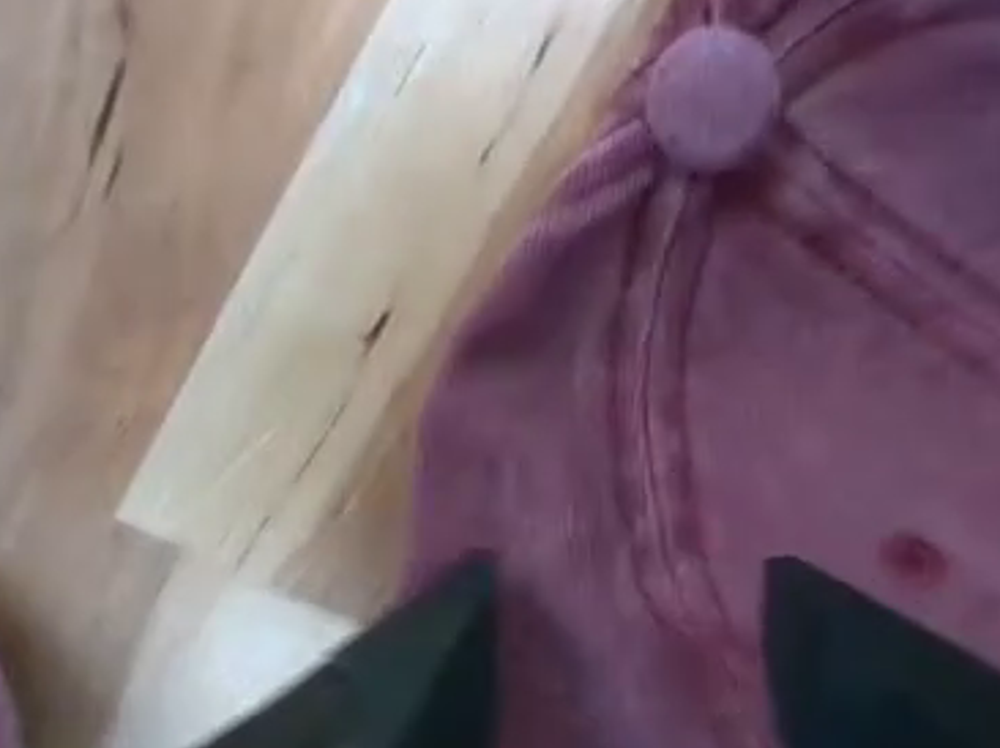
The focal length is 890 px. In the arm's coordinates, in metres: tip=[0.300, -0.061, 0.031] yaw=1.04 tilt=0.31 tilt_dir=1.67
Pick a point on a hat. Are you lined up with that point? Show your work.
Hat: pixel (957, 320)
Going straight down, the gripper lands at: (624, 572)
Gap right in the image ≈ 0.047 m
Gap up in the image ≈ 0.034 m
Image right, in the arm's axes = (cos(yaw), sin(yaw)) = (cos(1.04), sin(1.04)) = (0.506, 0.862)
Image up, in the arm's axes = (-sin(yaw), cos(yaw)) = (-0.862, 0.506)
Move = gap right × image right + gap up × image up = 0.047 × (0.506, 0.862) + 0.034 × (-0.862, 0.506) = (-0.006, 0.058) m
Goal = tip + move = (0.300, -0.061) + (-0.006, 0.058) = (0.294, -0.003) m
Distance to move = √((-0.006)² + 0.058²) = 0.058 m
Lined up (within 0.02 m)? 0.058 ≥ 0.02, so no
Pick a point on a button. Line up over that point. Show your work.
Button: pixel (714, 94)
Going straight down, the gripper lands at: (624, 572)
Gap right in the image ≈ 0.011 m
Gap up in the image ≈ 0.062 m
Image right, in the arm's axes = (cos(yaw), sin(yaw)) = (cos(1.04), sin(1.04)) = (0.506, 0.862)
Image up, in the arm's axes = (-sin(yaw), cos(yaw)) = (-0.862, 0.506)
Move = gap right × image right + gap up × image up = 0.011 × (0.506, 0.862) + 0.062 × (-0.862, 0.506) = (-0.048, 0.041) m
Goal = tip + move = (0.300, -0.061) + (-0.048, 0.041) = (0.252, -0.020) m
Distance to move = √((-0.048)² + 0.041²) = 0.063 m
Lined up to begin with (within 0.02 m)? 0.063 ≥ 0.02, so no
